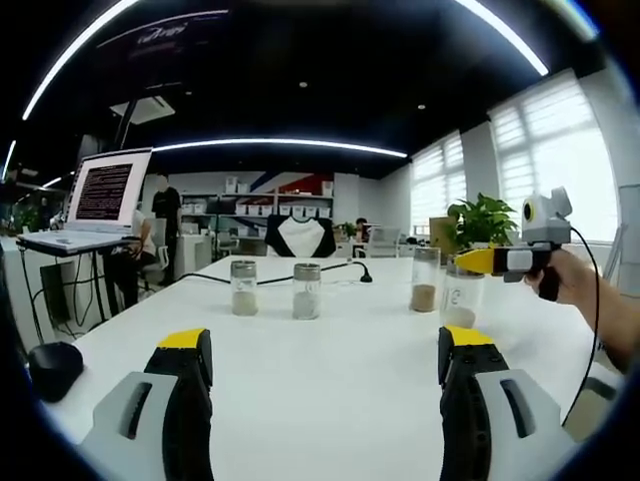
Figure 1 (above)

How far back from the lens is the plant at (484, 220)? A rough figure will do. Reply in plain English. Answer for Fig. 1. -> 0.7 m or so.
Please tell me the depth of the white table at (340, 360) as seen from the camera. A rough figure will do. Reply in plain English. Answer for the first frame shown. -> 0.2 m.
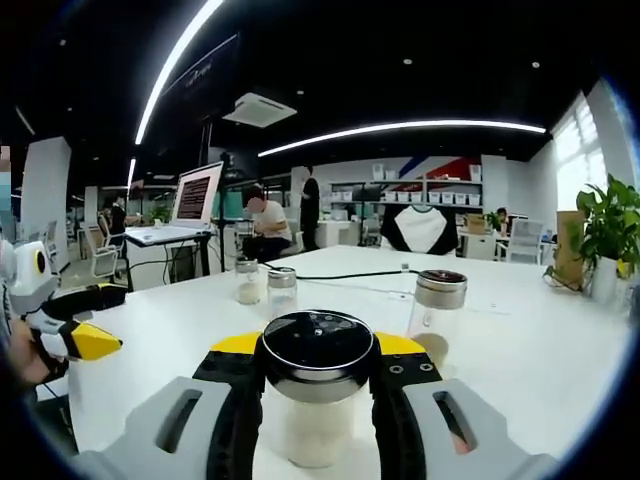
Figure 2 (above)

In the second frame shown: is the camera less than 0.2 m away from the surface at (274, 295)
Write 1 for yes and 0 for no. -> 0
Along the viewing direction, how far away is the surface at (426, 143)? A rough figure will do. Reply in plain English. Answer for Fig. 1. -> That's 3.4 m.
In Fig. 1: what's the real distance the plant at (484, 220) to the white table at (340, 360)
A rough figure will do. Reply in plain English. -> Approximately 0.9 m.
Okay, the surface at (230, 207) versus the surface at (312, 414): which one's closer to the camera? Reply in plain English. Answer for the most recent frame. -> The surface at (312, 414), I think.
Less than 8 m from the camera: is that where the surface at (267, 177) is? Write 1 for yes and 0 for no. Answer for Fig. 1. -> 1
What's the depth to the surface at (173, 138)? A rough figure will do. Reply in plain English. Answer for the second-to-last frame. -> It's roughly 2.9 m from the lens.
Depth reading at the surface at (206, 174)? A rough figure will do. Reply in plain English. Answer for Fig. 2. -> Looks like 0.7 m.
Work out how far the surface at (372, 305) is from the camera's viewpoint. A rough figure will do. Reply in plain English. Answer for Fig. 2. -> 0.4 m or so.
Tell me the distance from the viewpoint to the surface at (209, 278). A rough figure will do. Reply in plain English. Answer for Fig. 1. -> Around 0.5 m.
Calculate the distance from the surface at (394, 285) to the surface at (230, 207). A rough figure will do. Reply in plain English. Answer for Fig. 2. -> Around 1.6 m, point to point.
